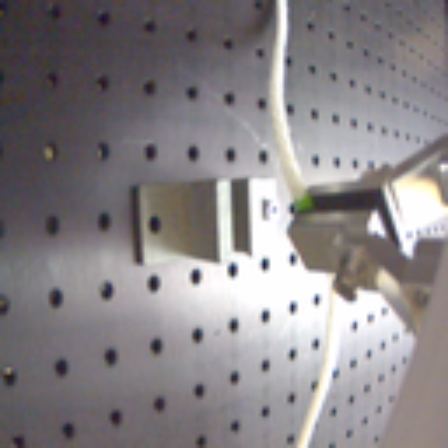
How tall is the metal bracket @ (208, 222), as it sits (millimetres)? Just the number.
30
